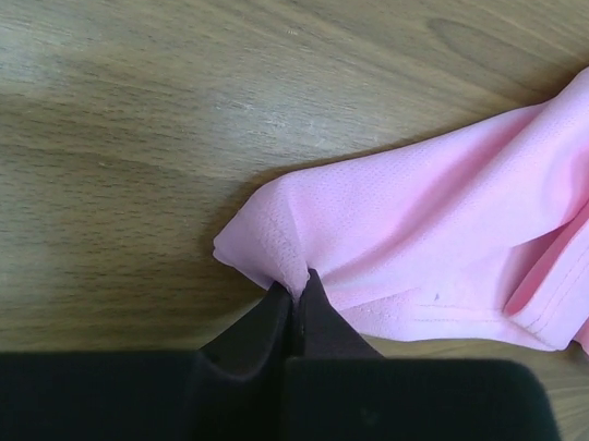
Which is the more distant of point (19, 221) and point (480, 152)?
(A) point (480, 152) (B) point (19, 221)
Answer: (A)
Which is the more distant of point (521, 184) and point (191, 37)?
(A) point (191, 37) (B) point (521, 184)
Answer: (B)
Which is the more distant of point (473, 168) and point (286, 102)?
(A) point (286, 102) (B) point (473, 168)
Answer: (B)
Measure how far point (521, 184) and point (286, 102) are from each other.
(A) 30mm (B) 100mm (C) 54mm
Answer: (B)
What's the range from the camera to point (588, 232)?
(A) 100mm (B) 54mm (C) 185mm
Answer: (C)
